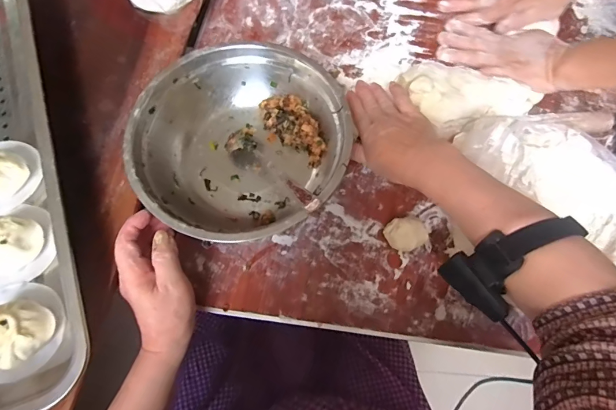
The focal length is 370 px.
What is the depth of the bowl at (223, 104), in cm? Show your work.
Opposite edges: (123, 138), (354, 138)
Actual span: about 27.0 cm
Span in pixels = 354 - 123 = 231 px
Depth = focal length * actual span / span in pixels = 370 * 27.0 / 231 = 43.2 cm
